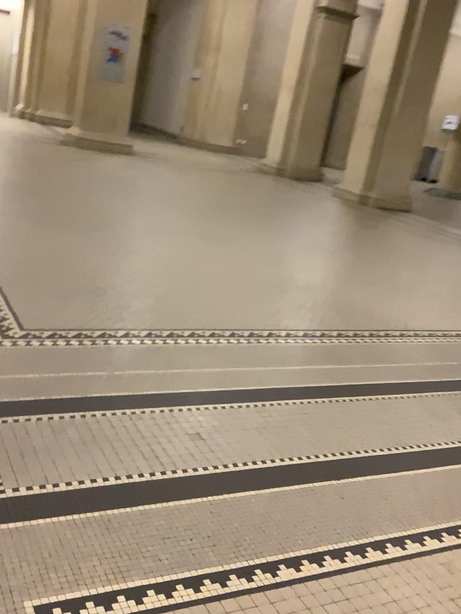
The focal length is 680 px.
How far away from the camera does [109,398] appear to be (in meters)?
2.70

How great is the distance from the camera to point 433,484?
2540 millimetres

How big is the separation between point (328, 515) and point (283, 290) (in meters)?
2.58

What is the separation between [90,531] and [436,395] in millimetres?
2100

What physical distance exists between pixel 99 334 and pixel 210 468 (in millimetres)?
1185

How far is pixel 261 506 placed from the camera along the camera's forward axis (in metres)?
2.21

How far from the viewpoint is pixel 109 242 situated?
16.2 ft

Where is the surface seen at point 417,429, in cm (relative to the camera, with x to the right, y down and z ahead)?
(81, 53, 298)

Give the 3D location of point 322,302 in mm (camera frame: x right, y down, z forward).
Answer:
(615, -29, 4556)

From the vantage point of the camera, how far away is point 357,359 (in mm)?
3669

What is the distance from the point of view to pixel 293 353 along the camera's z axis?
3577 millimetres

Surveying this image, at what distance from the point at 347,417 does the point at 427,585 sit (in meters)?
1.05

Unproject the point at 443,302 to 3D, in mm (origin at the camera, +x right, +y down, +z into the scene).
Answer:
(1560, -32, 4998)

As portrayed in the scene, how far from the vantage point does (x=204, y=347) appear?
3424 millimetres

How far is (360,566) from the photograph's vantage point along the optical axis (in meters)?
2.01

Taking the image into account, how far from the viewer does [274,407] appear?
115 inches
